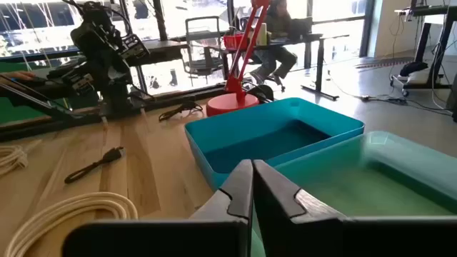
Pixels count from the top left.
Question: Which way does the blue bin @ (272, 132) have to go in the picture to reach the teal bin @ (378, 175)? Up or down?
Answer: down

Question: Which direction, right or left, would a robot push the teal bin @ (378, 175) to get it to the blue bin @ (272, 132)?
Answer: left

Question: Answer farther or closer: relative to the camera, which way must the teal bin @ (378, 175) move to reach the blue bin @ (272, 132)?
Answer: farther

